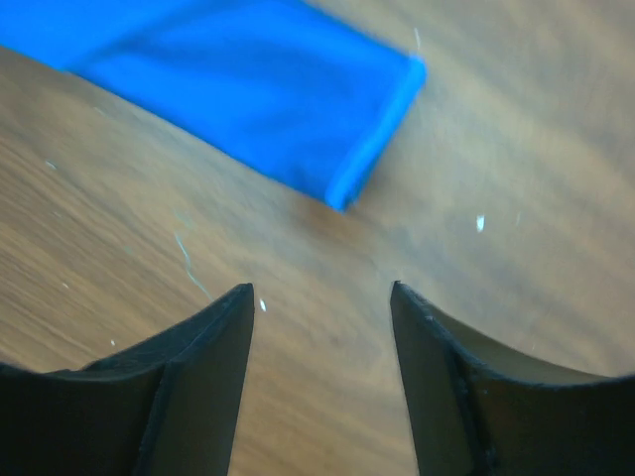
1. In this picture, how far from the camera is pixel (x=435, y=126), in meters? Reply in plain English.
In this image, the depth of pixel (x=435, y=126) is roughly 0.208 meters.
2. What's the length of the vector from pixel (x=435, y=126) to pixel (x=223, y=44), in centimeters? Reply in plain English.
The Euclidean distance from pixel (x=435, y=126) to pixel (x=223, y=44) measures 11.5 centimeters.
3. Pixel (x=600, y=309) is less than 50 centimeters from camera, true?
Yes
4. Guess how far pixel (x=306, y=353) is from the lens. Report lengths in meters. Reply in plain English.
The camera sees pixel (x=306, y=353) at a depth of 0.258 meters.
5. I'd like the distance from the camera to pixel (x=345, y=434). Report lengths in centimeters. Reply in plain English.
Seen from the camera, pixel (x=345, y=434) lies at a depth of 27.8 centimeters.
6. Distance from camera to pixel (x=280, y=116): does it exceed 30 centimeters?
No
